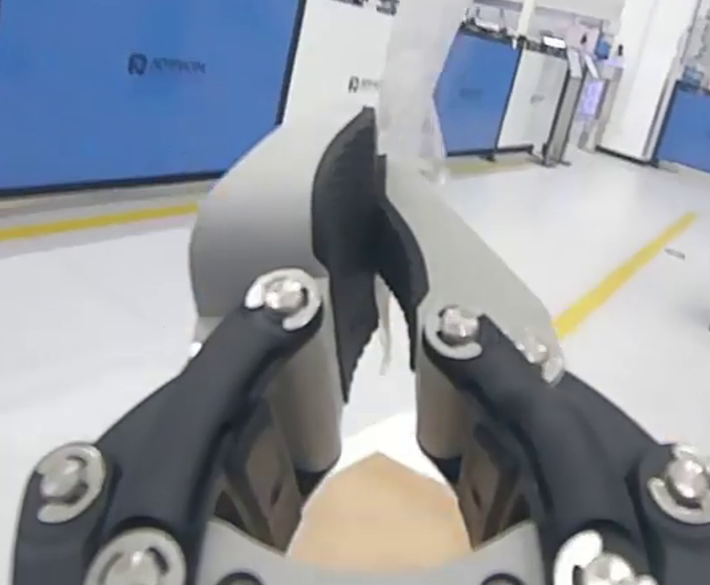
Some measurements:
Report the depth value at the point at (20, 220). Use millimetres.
The camera sees the point at (20, 220) at a depth of 2368 millimetres.
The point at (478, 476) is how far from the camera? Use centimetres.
Looking through the camera, the point at (478, 476) is about 9.2 centimetres away.
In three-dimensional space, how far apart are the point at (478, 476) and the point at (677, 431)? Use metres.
A straight line from the point at (478, 476) to the point at (677, 431) would be 2.287 metres long.
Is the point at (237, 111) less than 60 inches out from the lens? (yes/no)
no
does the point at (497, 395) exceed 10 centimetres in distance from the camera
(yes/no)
no
